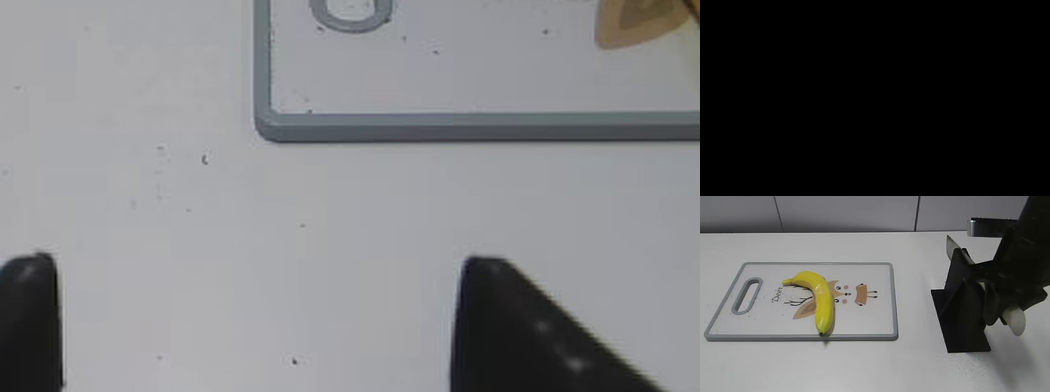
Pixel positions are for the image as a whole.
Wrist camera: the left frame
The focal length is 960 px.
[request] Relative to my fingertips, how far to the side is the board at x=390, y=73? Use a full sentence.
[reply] The lateral offset of the board at x=390, y=73 from the gripper fingertips is 6.5 cm to the right.
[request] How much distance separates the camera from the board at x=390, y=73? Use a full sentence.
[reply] The image puts the board at x=390, y=73 at a depth of 43.5 cm.
